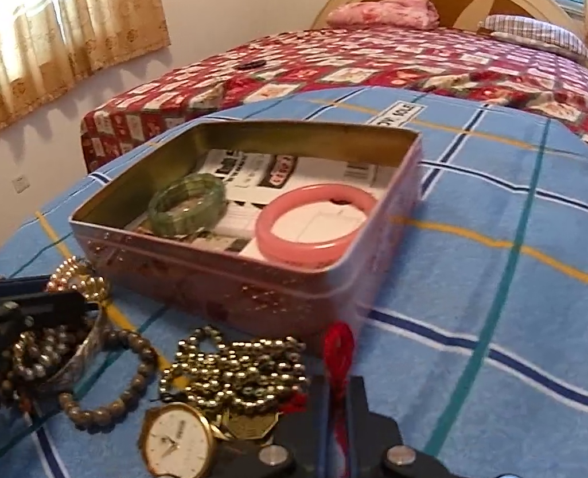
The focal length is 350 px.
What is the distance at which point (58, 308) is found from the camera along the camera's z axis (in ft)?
0.487

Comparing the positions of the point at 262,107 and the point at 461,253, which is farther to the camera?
the point at 262,107

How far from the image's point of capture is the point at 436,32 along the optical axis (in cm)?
154.1

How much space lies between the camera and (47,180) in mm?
1654

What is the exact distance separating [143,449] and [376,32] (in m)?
1.788

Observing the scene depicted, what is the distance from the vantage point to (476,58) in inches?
31.93

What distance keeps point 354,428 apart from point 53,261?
268mm

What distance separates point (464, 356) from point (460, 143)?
227 mm

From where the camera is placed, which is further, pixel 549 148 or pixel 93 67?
pixel 93 67

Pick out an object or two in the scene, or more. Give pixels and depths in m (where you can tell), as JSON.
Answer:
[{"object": "red cord", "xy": [339, 348]}, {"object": "tin", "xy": [251, 285], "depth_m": 0.138}]

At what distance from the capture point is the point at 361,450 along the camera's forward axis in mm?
73

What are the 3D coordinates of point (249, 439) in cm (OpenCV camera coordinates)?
(-1.8, 7.4, 11.7)

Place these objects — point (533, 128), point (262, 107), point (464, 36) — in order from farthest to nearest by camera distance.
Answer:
point (464, 36) → point (262, 107) → point (533, 128)

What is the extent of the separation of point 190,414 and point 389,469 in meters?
0.085

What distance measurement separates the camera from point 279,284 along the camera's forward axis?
0.130 metres

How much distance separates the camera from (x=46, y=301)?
0.471ft

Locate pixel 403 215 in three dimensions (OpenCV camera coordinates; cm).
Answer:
(6.1, -1.4, 19.3)

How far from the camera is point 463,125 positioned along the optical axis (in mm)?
316
